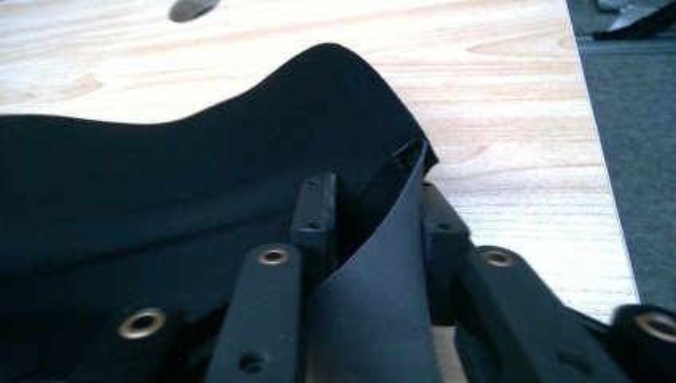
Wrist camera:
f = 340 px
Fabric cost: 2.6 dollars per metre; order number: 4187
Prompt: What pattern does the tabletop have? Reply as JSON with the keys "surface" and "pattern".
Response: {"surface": "tabletop", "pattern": "light wood grain"}

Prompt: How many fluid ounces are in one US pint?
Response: 16 fluid ounces

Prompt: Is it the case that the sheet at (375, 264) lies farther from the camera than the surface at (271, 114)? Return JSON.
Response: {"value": false}

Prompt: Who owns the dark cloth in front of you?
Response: Can't tell from the photo

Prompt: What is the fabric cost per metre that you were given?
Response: 2.6 dollars

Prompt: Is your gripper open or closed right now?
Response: Partly open, fabric between the fingers

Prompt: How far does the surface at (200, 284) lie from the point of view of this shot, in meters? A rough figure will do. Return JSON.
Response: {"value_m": 0.13}

